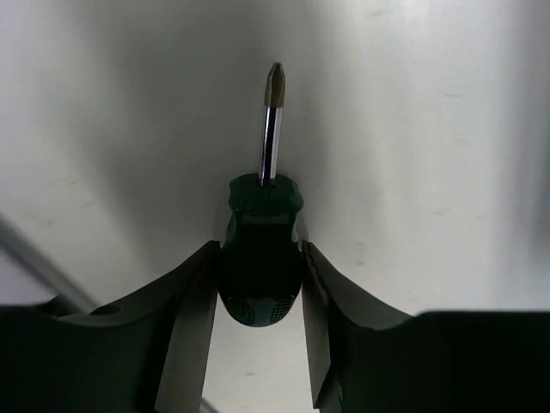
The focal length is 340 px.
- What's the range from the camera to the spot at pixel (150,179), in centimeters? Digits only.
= 13.0
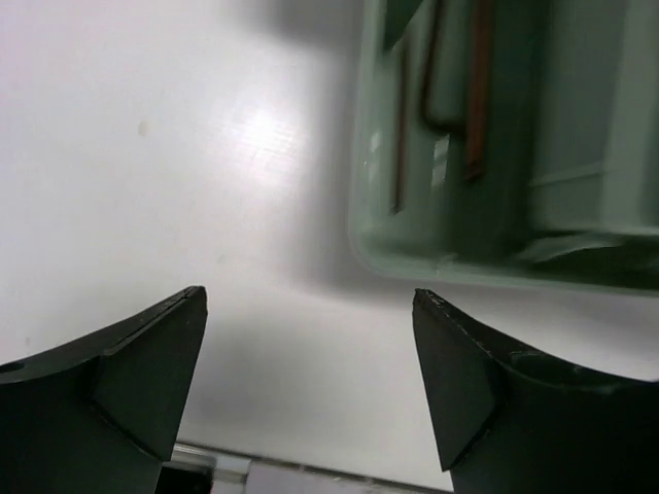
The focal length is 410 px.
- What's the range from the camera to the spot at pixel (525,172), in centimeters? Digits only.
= 31.5
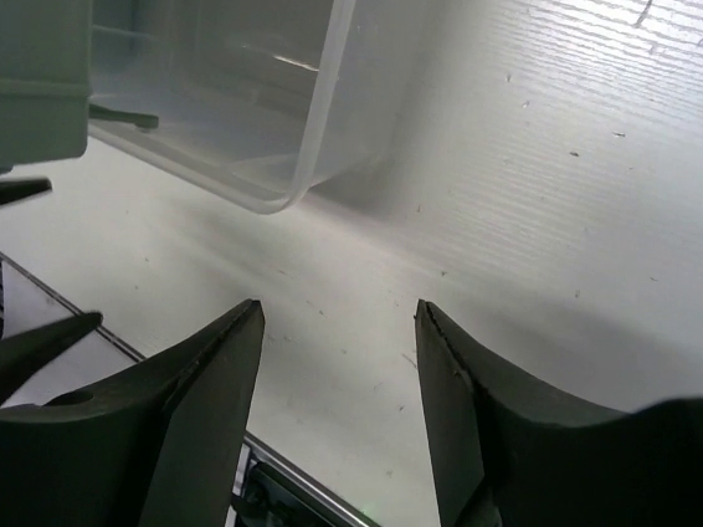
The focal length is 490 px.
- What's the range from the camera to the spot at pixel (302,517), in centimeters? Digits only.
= 40.6
